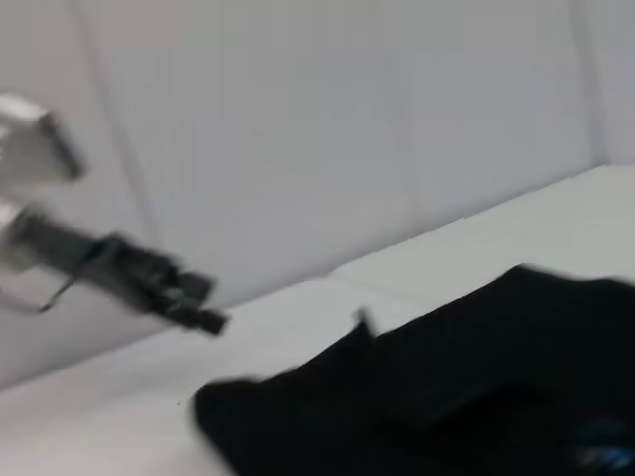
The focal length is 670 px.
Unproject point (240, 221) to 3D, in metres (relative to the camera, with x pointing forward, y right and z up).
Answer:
(0.864, -0.099, 0.021)

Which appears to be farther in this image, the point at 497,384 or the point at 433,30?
the point at 433,30

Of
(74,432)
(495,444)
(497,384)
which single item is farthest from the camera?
(74,432)

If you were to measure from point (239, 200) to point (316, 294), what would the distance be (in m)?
0.159

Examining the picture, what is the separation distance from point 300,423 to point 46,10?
1.699ft

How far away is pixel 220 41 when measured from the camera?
82.6 centimetres

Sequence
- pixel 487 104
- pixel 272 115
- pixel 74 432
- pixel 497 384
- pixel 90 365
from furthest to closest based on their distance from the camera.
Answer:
pixel 487 104
pixel 272 115
pixel 90 365
pixel 74 432
pixel 497 384

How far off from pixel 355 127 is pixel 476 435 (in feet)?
1.914

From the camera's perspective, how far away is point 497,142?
3.529 ft

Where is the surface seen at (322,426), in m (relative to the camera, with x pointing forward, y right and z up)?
(0.481, 0.004, -0.135)

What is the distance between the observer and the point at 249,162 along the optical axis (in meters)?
0.862

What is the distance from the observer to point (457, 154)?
1038mm

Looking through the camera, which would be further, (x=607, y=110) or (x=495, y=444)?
(x=607, y=110)

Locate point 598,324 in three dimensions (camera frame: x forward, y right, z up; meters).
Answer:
(0.560, 0.235, -0.072)

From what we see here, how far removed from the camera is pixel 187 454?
0.499 metres

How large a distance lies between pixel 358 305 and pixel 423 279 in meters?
0.094

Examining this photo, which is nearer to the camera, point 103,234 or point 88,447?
point 88,447

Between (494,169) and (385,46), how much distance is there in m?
0.279

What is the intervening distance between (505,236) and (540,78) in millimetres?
355

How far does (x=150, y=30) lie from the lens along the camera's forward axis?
30.76 inches

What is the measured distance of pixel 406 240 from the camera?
1010mm

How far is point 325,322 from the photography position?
0.713m

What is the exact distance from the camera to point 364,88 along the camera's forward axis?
3.082ft
